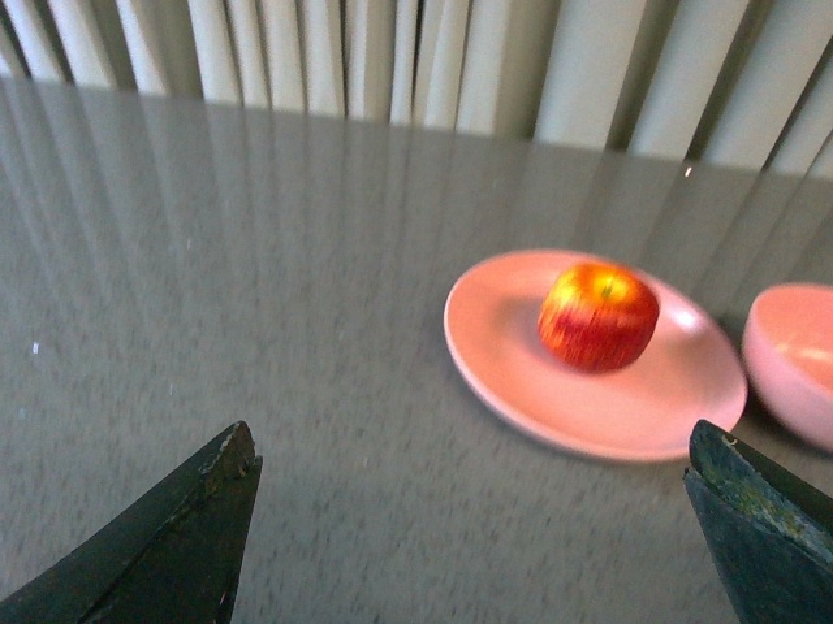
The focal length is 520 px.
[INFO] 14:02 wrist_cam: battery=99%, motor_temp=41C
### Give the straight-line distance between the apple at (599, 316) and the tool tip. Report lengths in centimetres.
22.5

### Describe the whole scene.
A red and yellow apple sits on a pink plate on a dark speckled surface, with a pink bowl beside it. Pale vertical folds run along the background. Two dark gripper fingers reach in from the lower left and lower right corners.

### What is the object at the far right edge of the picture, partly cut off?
A pink bowl.

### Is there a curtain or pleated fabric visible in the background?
Yes, pale pleated material hangs along the back of the scene.

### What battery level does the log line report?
The log line reports a battery level of 99%.

